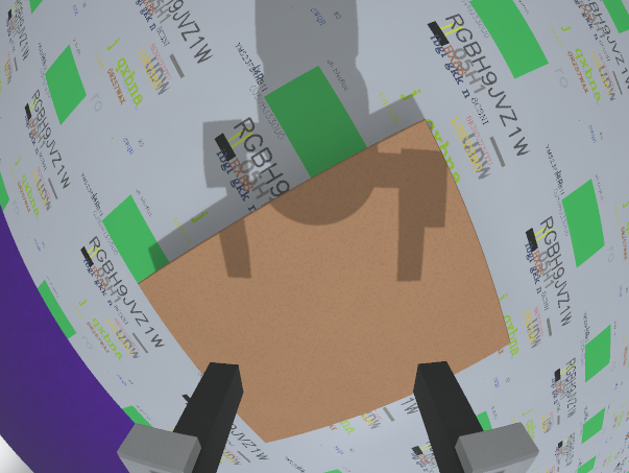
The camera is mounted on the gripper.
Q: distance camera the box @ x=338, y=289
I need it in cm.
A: About 16.7 centimetres.
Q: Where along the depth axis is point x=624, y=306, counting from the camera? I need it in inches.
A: 7.2 inches from the camera.
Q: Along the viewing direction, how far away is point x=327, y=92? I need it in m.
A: It's about 0.165 metres away.
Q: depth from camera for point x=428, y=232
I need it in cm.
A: The camera is 15.6 centimetres from point x=428, y=232.
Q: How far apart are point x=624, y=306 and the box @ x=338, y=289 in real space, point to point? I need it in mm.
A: It's about 288 millimetres.
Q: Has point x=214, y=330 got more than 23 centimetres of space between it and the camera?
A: No
